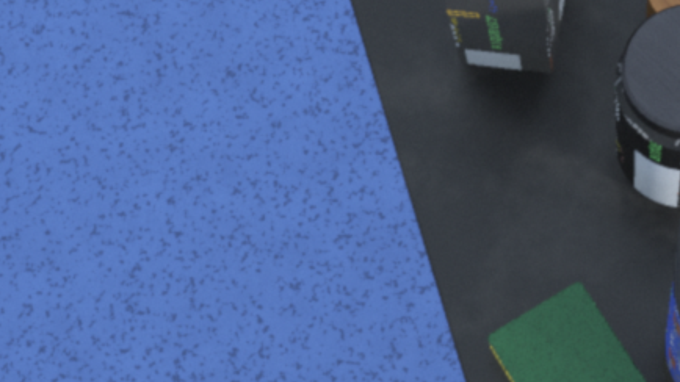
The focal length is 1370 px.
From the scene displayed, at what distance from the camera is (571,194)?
81.5 centimetres

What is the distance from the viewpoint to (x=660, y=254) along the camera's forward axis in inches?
31.15

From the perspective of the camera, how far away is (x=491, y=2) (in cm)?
77.4

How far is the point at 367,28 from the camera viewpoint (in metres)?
0.88

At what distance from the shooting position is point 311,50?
1832 mm

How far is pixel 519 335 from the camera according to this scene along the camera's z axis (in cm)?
76.3

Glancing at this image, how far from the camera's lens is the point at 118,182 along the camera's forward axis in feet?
5.96

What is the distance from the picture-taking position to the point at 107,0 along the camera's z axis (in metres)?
1.92

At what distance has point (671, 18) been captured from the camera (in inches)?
28.35
